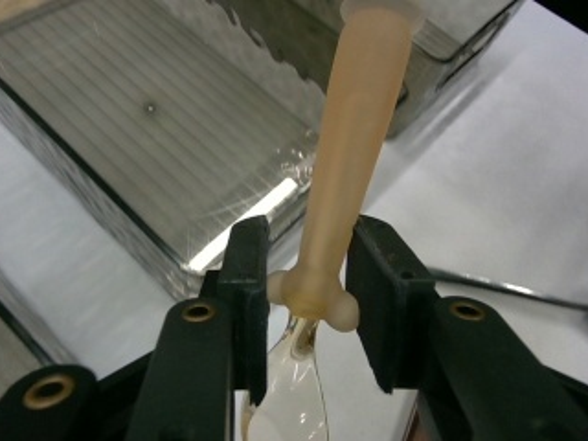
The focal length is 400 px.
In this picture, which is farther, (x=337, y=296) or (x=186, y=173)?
(x=186, y=173)

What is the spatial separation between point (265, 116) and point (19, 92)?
0.162 metres

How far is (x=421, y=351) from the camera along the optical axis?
7.3 cm

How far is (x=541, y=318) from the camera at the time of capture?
10.14 inches

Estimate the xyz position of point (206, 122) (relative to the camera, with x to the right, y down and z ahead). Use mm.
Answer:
(-60, -67, 269)

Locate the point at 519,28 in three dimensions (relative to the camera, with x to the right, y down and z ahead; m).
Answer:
(0.220, -0.188, 0.398)

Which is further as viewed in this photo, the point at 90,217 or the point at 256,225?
the point at 90,217

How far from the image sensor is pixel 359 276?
0.089 m

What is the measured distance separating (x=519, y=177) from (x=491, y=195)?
0.034 meters

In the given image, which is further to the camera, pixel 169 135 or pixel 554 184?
pixel 554 184

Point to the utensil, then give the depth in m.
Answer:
[351,138], 0.083 m

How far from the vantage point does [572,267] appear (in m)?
0.281

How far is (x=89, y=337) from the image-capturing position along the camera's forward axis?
19.7 cm

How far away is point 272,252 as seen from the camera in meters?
0.232

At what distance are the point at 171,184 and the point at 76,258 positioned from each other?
6.9 cm

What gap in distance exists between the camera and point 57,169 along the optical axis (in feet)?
0.679

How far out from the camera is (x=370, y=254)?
0.083 m

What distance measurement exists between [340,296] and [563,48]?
440 mm
